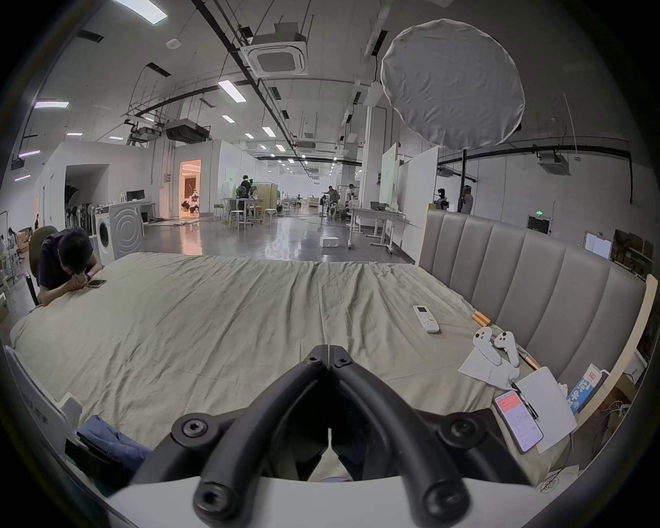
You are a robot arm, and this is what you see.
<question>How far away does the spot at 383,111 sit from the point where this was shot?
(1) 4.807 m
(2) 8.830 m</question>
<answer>(1)</answer>
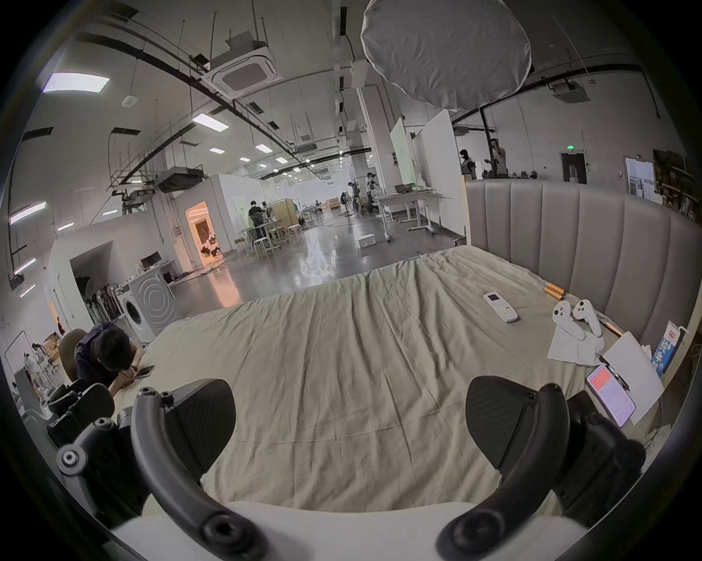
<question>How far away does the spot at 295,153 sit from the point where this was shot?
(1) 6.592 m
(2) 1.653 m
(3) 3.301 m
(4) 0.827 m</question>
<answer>(1)</answer>
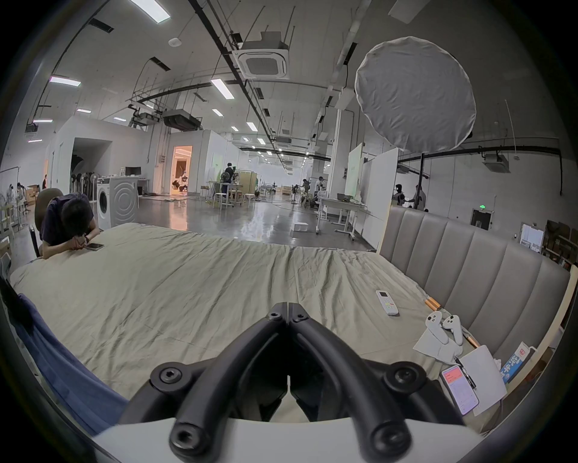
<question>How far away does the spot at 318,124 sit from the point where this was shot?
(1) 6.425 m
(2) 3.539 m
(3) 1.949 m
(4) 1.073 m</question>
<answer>(1)</answer>
